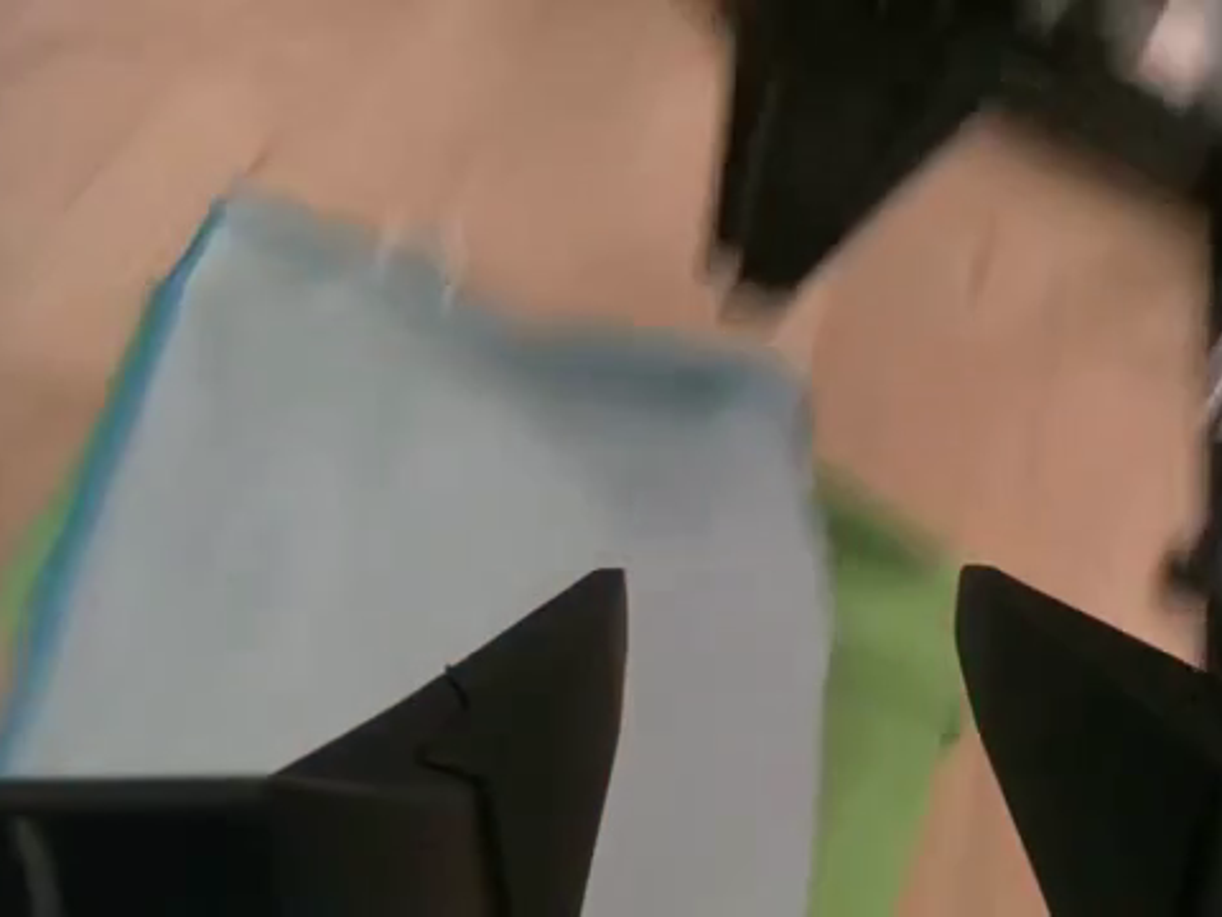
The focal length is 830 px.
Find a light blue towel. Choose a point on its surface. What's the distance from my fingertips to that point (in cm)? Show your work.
Where the fingertips would meet: pixel (798, 610), depth ≈ 11.0 cm
Light blue towel: pixel (378, 459), depth ≈ 23.7 cm
Forward = object depth - fingertip depth = 23.7 - 11.0 = 12.7 cm
Right of the fingertips ≈ -10.9 cm
Down from the fingertips ≈ -2.1 cm
Distance = √(forward² + right² + down²) = √(12.7² + (-10.9)² + (-2.1)²) = 16.9 cm
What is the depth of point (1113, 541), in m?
0.329
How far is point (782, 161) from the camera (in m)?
0.178
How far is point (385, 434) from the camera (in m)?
0.241
